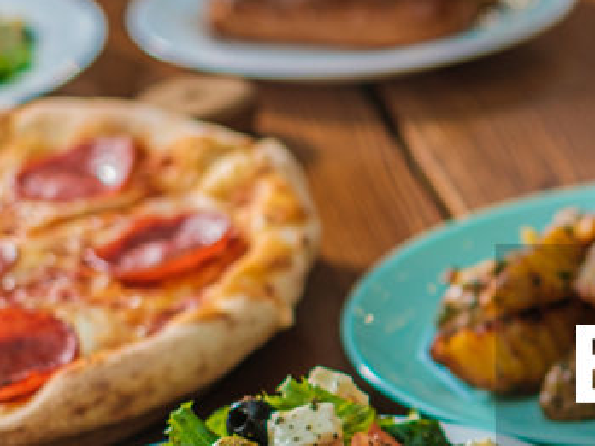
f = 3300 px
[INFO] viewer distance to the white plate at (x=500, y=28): 1.46 m
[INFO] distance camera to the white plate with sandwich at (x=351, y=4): 1.45 m
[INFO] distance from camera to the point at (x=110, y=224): 1.24 m
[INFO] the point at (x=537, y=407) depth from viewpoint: 1.10 m
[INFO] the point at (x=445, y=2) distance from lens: 1.45 m
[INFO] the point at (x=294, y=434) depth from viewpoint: 0.99 m
